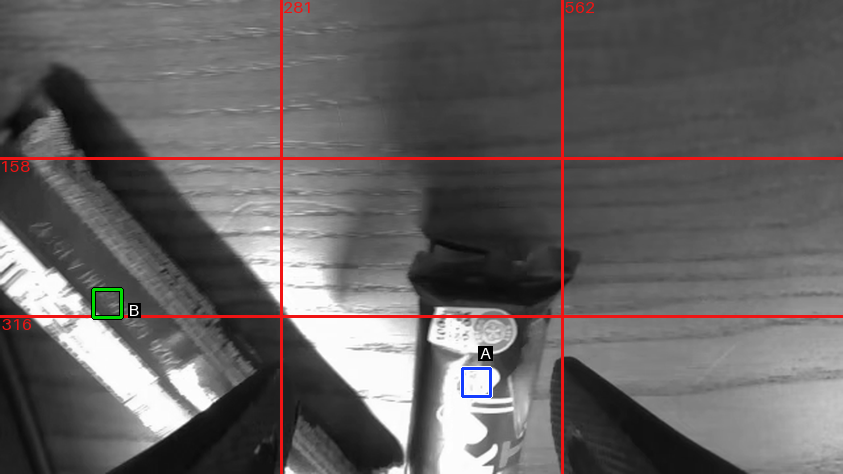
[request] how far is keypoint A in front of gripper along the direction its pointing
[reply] 0.6cm.
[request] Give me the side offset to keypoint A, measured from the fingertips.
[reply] 1.4cm right.
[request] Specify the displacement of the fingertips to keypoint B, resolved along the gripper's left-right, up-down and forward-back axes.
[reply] 7.1cm left, 1.6cm up, 1.0cm forward.
